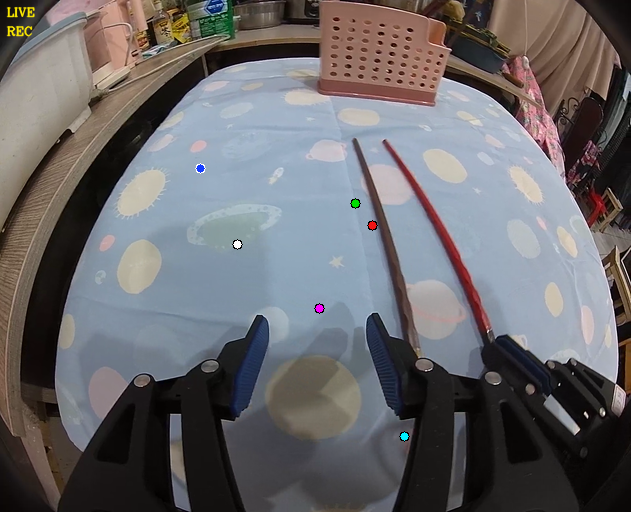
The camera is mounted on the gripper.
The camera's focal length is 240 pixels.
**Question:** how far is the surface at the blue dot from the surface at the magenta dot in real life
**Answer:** 17.5 cm

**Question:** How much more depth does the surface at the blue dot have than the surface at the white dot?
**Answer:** 4.0 cm

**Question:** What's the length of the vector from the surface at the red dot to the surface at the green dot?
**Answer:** 2.3 cm

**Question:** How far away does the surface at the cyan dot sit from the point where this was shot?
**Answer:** 10.7 cm

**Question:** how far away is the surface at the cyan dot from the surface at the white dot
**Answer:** 16.9 cm

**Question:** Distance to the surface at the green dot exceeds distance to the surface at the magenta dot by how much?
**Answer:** 4.0 cm

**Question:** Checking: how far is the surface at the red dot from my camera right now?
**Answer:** 17.6 cm

